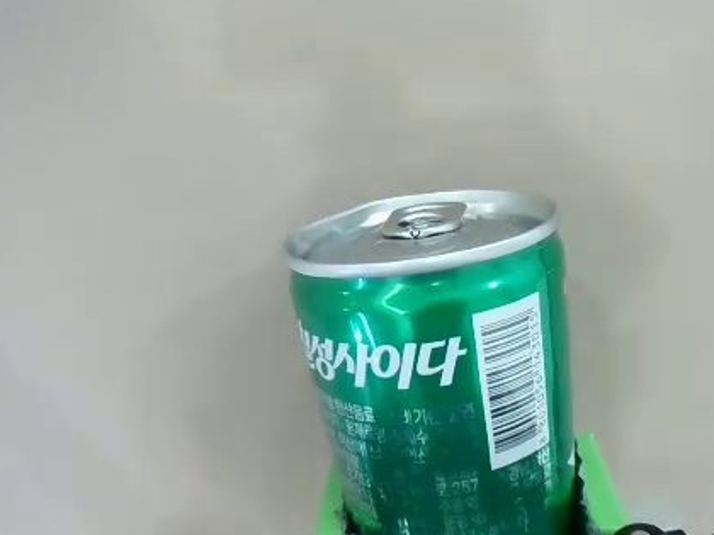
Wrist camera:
Question: Camera distance of the spot at (481, 92)? [inches]
Answer: 6.3 inches

Question: The spot at (544, 150) — depth? [inches]
Answer: 6.5 inches

Question: I'd like the distance from the camera to the spot at (147, 328). [inches]
Answer: 7.0 inches

Question: The spot at (199, 255) further away than the spot at (674, 488)?
Answer: no

